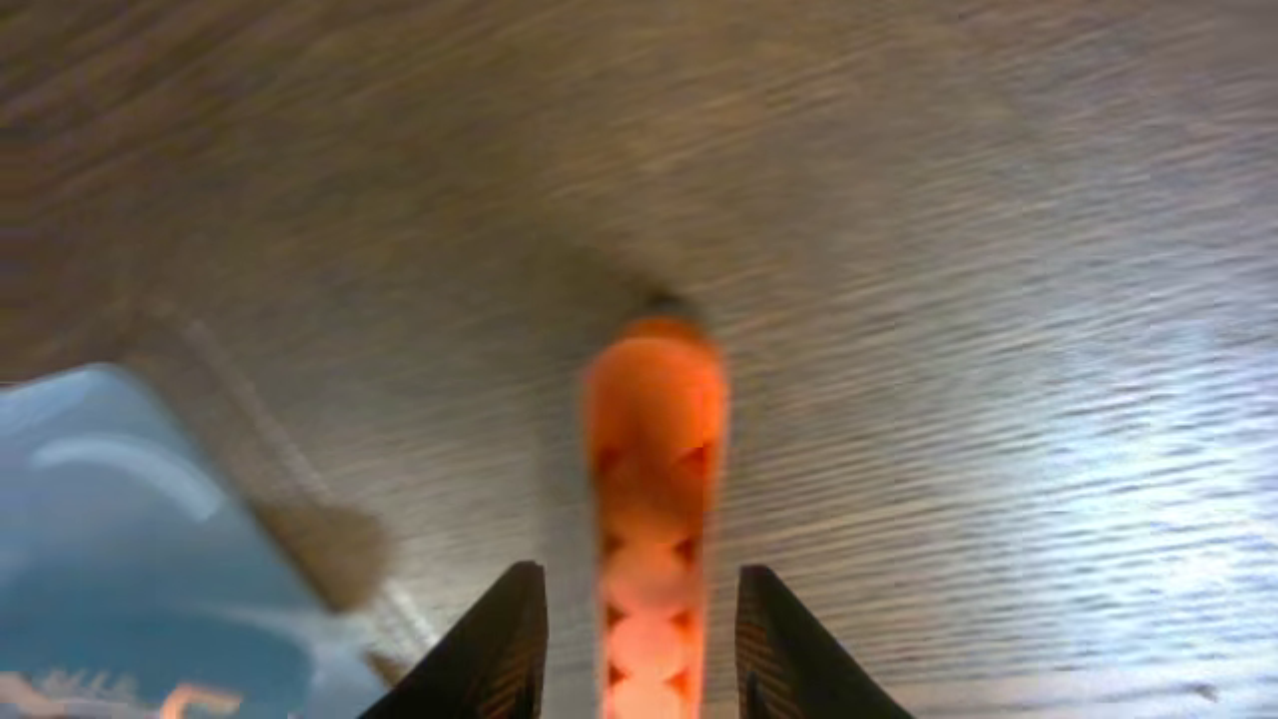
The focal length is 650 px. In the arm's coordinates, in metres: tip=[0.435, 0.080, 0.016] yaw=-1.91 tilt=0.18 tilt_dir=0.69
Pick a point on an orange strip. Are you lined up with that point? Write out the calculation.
Orange strip: pixel (657, 502)
Where the gripper would land: (635, 581)
Offset right in the image: about 0.004 m
Offset up in the image: about 0.014 m
Image right, in the arm's axes = (cos(yaw), sin(yaw)) = (cos(-1.91), sin(-1.91)) = (-0.333, -0.943)
Image up, in the arm's axes = (-sin(yaw), cos(yaw)) = (0.943, -0.333)
Move = offset right * image right + offset up * image up = 0.004 * (-0.333, -0.943) + 0.014 * (0.943, -0.333) = (0.012, -0.008) m
Target = tip + move = (0.435, 0.080) + (0.012, -0.008) = (0.447, 0.072) m
Length of the move = sqrt(0.012^2 + (-0.008)^2) = 0.014 m
Lined up (within 0.02 m)? 0.014 < 0.02, so yes
